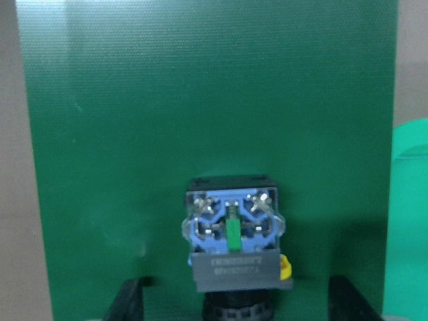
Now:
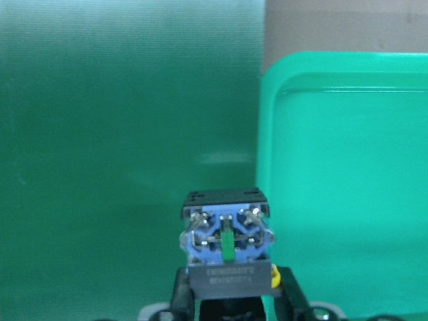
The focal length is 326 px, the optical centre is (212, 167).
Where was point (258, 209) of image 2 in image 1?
moved
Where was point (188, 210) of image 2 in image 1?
moved
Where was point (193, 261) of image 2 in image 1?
moved
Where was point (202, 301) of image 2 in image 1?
moved
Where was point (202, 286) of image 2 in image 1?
moved
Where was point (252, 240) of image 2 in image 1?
moved
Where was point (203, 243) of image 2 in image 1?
moved
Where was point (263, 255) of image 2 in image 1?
moved
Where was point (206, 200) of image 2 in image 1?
moved
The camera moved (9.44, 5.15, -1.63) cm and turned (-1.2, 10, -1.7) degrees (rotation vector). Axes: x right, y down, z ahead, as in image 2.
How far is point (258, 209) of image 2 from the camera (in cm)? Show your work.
In image 1: it moved, so can't triangulate
Depth ≈ 14.5 cm
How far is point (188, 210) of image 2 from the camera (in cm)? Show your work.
In image 1: it moved, so can't triangulate
Depth ≈ 14.6 cm
